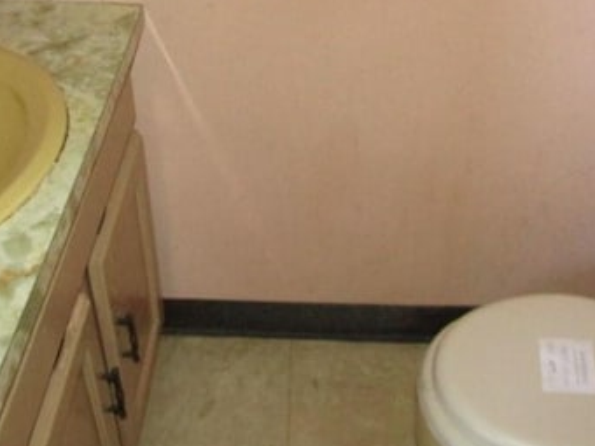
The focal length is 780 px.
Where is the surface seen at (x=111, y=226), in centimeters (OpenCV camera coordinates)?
(-29, 0, 123)

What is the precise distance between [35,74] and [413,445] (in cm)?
107

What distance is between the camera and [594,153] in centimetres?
150

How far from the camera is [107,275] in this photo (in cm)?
122

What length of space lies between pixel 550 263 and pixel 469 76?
0.51m

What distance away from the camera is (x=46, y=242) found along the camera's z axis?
34.6 inches

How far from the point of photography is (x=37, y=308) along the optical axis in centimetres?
85

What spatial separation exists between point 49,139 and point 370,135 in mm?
668

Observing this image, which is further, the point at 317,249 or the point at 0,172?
the point at 317,249

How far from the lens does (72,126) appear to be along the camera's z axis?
1.05 meters

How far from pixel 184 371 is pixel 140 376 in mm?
266

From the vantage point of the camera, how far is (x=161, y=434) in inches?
66.7

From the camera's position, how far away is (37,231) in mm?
889

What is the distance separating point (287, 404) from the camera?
1.74 m

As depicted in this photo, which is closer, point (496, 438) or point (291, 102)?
point (496, 438)

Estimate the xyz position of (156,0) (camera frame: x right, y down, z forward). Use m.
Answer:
(-0.24, -0.38, 1.33)

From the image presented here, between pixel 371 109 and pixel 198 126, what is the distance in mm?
334

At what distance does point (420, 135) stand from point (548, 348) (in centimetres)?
46

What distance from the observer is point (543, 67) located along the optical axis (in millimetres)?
1380

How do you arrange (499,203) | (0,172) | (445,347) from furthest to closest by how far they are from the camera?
(499,203)
(445,347)
(0,172)

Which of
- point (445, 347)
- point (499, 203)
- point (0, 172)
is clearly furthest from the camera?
point (499, 203)

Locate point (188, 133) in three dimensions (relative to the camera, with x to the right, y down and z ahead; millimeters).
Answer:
(-211, -174, 1515)

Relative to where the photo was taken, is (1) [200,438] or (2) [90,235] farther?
(1) [200,438]
